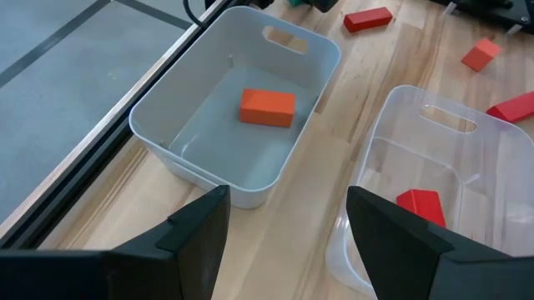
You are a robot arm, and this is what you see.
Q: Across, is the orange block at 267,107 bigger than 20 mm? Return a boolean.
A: True
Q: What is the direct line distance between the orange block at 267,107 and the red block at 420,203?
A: About 186 mm
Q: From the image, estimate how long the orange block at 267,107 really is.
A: About 61 mm
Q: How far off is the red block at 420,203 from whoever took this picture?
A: About 265 mm
